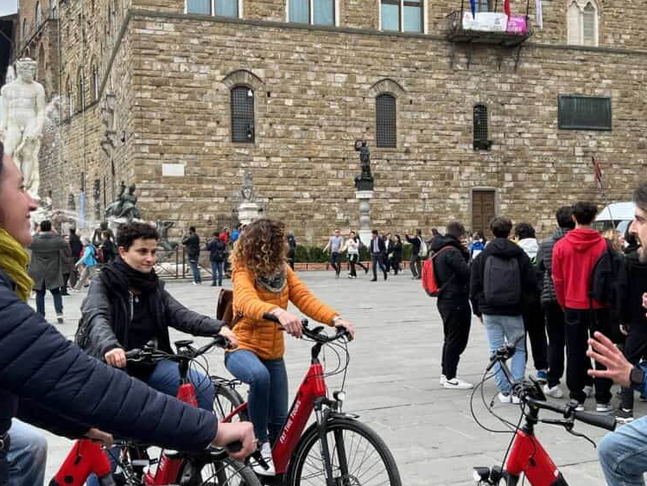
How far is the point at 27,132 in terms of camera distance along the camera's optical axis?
20.7m

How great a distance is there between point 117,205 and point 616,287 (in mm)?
16853

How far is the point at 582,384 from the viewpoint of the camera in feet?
23.9

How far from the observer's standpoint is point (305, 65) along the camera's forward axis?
82.4 ft

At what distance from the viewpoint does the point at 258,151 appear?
24753 millimetres

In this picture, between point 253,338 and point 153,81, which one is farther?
point 153,81

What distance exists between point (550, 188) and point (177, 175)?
38.9 feet

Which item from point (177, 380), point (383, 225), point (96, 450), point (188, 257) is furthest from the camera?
point (383, 225)

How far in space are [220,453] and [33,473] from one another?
108cm

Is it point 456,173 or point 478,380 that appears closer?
point 478,380

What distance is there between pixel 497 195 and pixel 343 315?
14780mm

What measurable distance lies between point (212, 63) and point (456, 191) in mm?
8304

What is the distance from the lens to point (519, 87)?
27.2 metres

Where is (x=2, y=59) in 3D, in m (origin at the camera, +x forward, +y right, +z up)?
(53.36, -19.51, 11.17)

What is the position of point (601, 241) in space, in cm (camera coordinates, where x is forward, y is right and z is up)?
(702, 227, 1)

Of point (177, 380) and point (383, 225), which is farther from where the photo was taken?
point (383, 225)

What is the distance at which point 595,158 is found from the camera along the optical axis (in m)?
28.0

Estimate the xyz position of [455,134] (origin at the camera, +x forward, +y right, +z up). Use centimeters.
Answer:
(2667, 409, 335)

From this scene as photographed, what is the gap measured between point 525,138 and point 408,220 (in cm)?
482

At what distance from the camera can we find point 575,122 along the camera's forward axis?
91.0 feet

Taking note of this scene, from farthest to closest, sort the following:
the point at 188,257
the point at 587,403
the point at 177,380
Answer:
the point at 188,257 > the point at 587,403 > the point at 177,380

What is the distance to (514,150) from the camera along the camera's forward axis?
27.2 metres

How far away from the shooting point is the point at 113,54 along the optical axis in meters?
27.0
